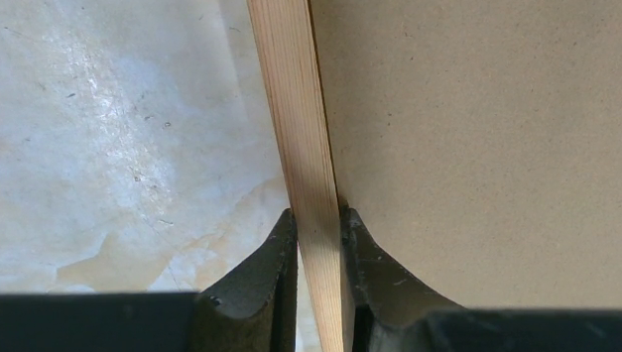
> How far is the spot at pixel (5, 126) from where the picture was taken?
About 13.3 centimeters.
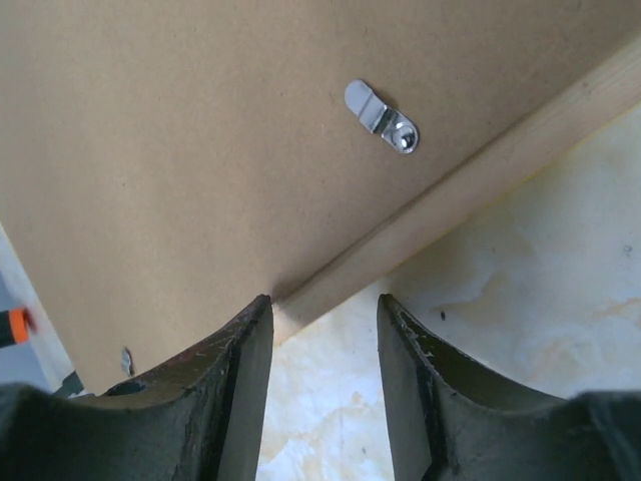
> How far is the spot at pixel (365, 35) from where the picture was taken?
About 12.3 centimeters.
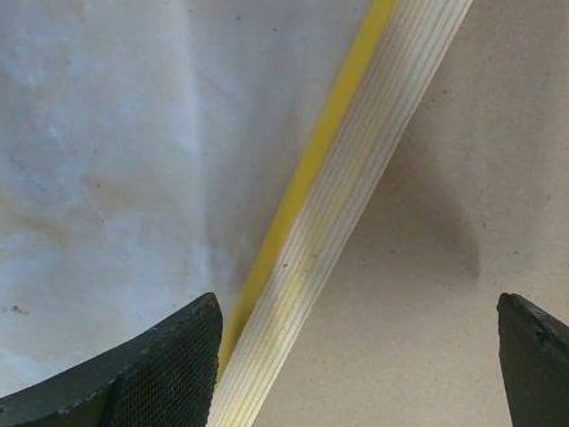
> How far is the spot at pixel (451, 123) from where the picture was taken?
About 14.0 centimeters.
